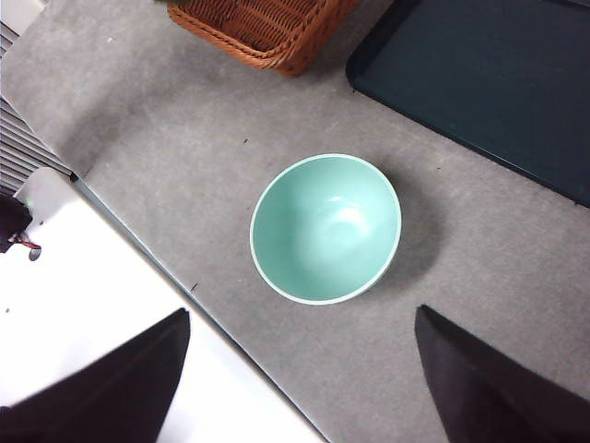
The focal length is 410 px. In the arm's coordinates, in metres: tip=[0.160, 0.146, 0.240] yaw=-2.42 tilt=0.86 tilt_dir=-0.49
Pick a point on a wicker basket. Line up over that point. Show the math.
Wicker basket: at (263, 41)
Where the gripper would land: (412, 371)
Gap right in the picture ≈ -0.126 m
Gap up in the picture ≈ 0.349 m
Picture right, in the arm's axes = (cos(yaw), sin(yaw)) = (cos(-2.42), sin(-2.42)) = (-0.751, -0.661)
Picture up, in the arm's axes = (-sin(yaw), cos(yaw)) = (0.661, -0.751)
Move = gap right × picture right + gap up × picture up = -0.126 × (-0.751, -0.661) + 0.349 × (0.661, -0.751) = (0.325, -0.179) m
Goal = tip + move = (0.160, 0.146) + (0.325, -0.179) = (0.485, -0.033) m
Length of the move = √(0.325² + (-0.179)²) = 0.371 m
Lined up before moving (within 0.02 m)? 0.371 ≥ 0.02, so no
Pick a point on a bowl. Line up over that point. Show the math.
Bowl: at (326, 223)
Where the gripper would land: (412, 371)
Gap right in the picture ≈ -0.060 m
Gap up in the picture ≈ 0.123 m
Picture right, in the arm's axes = (cos(yaw), sin(yaw)) = (cos(-2.42), sin(-2.42)) = (-0.751, -0.661)
Picture up, in the arm's axes = (-sin(yaw), cos(yaw)) = (0.661, -0.751)
Move = gap right × picture right + gap up × picture up = -0.060 × (-0.751, -0.661) + 0.123 × (0.661, -0.751) = (0.126, -0.053) m
Goal = tip + move = (0.160, 0.146) + (0.126, -0.053) = (0.286, 0.093) m
Length of the move = √(0.126² + (-0.053)²) = 0.137 m
Lined up before moving (within 0.02 m)? 0.137 ≥ 0.02, so no
